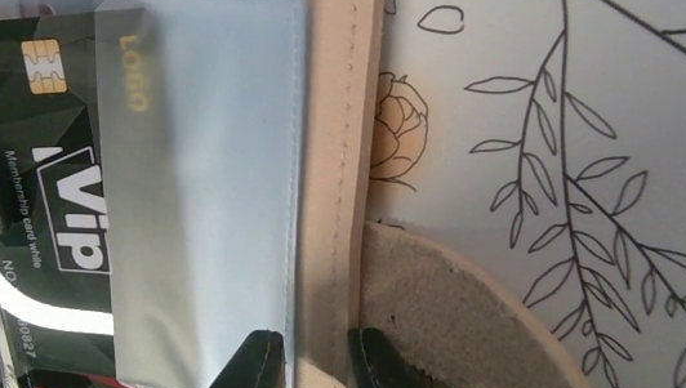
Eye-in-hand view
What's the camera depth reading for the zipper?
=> not found
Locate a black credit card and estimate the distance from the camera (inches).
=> (40,137), 4.7 inches
